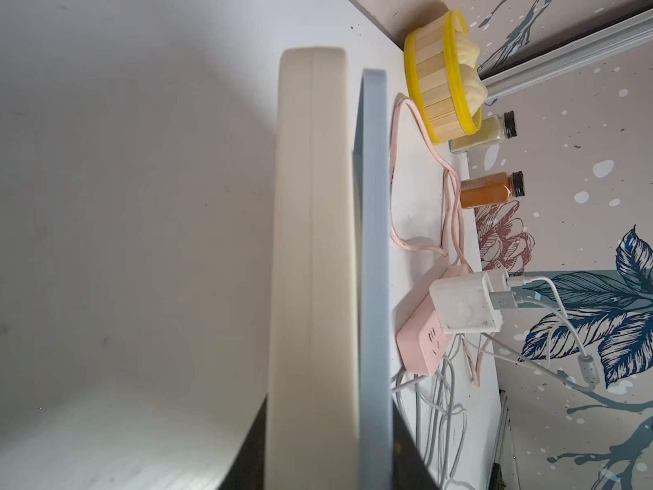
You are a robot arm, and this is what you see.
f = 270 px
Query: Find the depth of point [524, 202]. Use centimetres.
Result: ~67.0 centimetres
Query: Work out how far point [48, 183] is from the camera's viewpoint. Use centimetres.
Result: ~9.6 centimetres
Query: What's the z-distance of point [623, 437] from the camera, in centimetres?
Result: ~63.2 centimetres
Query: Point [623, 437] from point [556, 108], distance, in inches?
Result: ~27.4 inches
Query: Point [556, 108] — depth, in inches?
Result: ~23.9 inches
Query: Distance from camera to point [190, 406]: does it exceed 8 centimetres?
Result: yes
